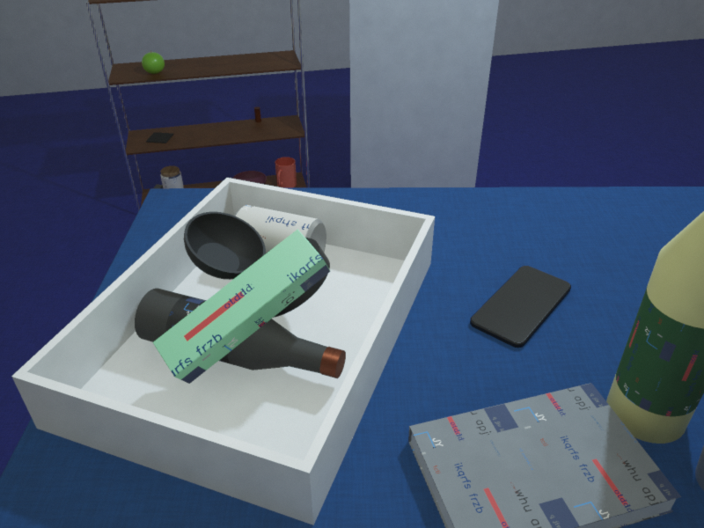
The real-world distance between the bowl @ column 222, row 244 and the box @ column 241, row 307 is approximately 0.17 m.
The real-world distance between the surface at column 624, row 520 and the book @ column 540, row 465 is approximately 0.08 m.
The real-world distance between the surface at column 597, row 511 and the phone @ column 520, row 306 is approximately 0.28 m.
The real-world distance between the surface at column 340, row 189 and the surface at column 309, row 251 is approximately 0.39 m.
